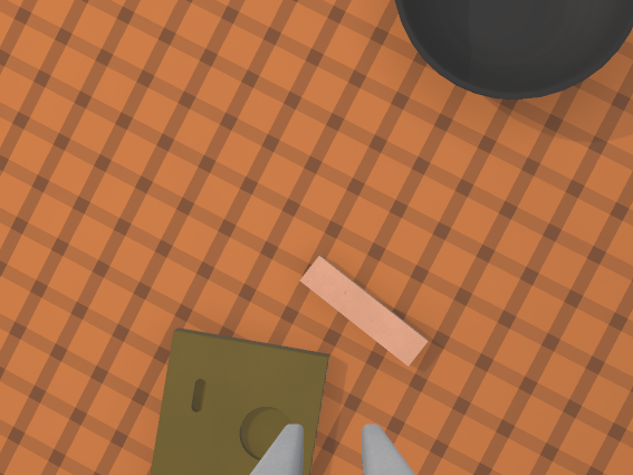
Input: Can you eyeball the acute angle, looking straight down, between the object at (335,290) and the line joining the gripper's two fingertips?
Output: 38°
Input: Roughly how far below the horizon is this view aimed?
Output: 85°
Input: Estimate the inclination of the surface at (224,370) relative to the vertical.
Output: 90°
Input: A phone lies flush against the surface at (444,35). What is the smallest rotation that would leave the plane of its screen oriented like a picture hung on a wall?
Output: 59°
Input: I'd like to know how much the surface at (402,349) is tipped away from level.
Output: 0°
